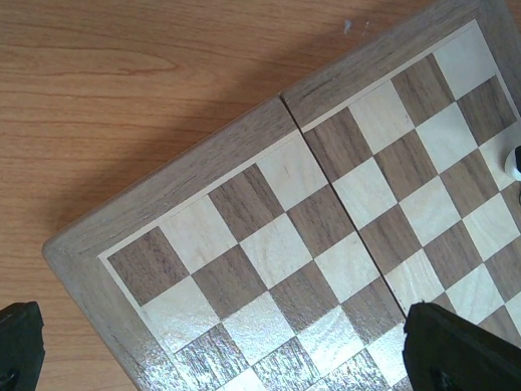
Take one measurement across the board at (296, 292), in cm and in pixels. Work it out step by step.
True size ≈ 23.7 cm
Endpoints: (138, 385), (503, 173)
Size in pixels = sqrt((503 - 138)^2 + (385 - 173)^2) = 422 px
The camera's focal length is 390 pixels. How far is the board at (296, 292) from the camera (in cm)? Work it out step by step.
Depth = focal length * true size / size in pixels = 390 * 23.7 / 422 = 21.9 cm
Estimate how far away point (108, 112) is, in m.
0.215
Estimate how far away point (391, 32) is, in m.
0.211
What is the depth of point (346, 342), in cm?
21.8
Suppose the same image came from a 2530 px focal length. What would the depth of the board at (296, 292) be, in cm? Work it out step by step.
Depth = focal length * true size / size in pixels = 2530 * 23.7 / 422 = 142.1 cm
